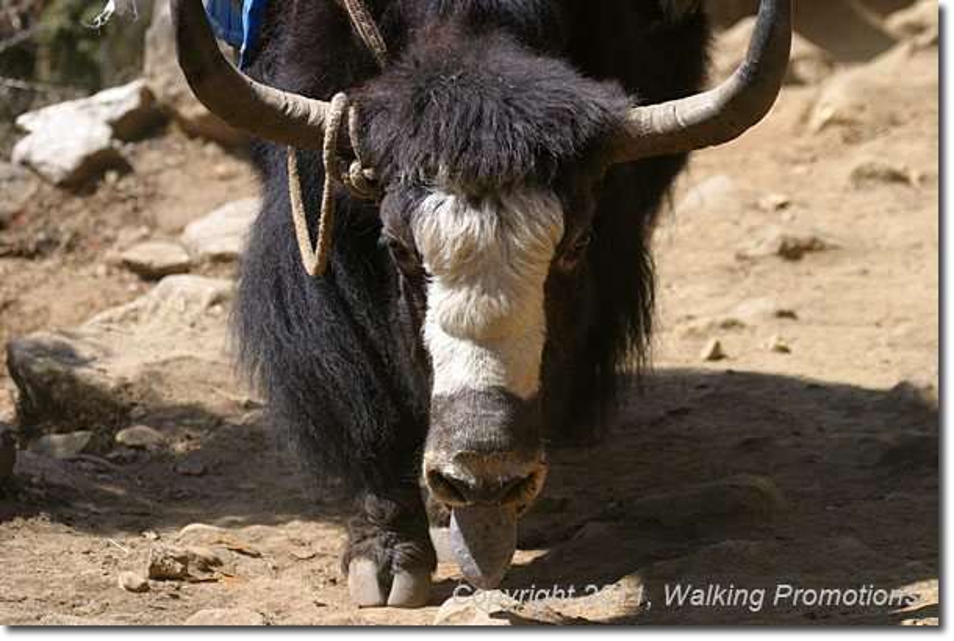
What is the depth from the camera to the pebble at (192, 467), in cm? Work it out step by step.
Edge pixels: (173, 467), (208, 467)
Actual span parallel to the image plane ~ 14.5 cm
Span in pixels = 208 - 173 = 35 px
Focal length ~ 2290 px
Depth = focal length * actual span / span in pixels = 2290 * 14.5 / 35 = 948.7 cm
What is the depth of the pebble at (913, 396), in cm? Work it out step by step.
Edge pixels: (888, 391), (938, 399)
Actual span parallel to the image plane ~ 22.9 cm
Span in pixels = sqrt((938 - 888)**2 + (399 - 391)**2) = 51 px
Depth = focal length * actual span / span in pixels = 2290 * 22.9 / 51 = 1028.3 cm
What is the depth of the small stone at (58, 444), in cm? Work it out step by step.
Edge pixels: (31, 449), (92, 442)
Actual span parallel to the image plane ~ 25.8 cm
Span in pixels = sqrt((92 - 31)**2 + (449 - 442)**2) = 61 px
Depth = focal length * actual span / span in pixels = 2290 * 25.8 / 61 = 968.6 cm
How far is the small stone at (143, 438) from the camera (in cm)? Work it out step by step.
Edge pixels: (115, 436), (165, 441)
Actual span parallel to the image plane ~ 22.1 cm
Span in pixels = sqrt((165 - 115)**2 + (441 - 436)**2) = 50 px
Depth = focal length * actual span / span in pixels = 2290 * 22.1 / 50 = 1012.2 cm
